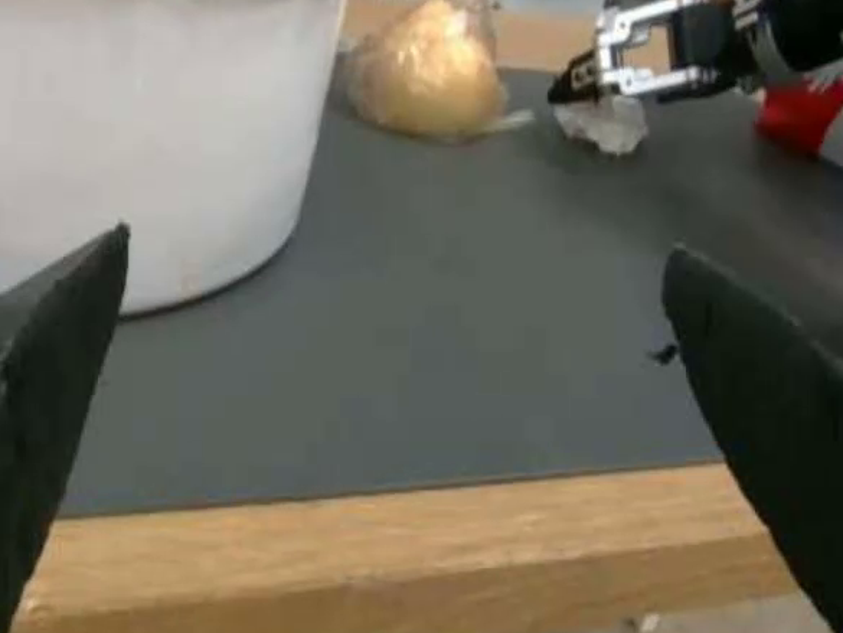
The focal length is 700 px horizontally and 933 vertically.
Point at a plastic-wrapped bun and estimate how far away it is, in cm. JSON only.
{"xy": [424, 75], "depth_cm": 41.3}
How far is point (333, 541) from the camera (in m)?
0.207
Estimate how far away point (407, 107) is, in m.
0.418
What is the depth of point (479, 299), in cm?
32.3
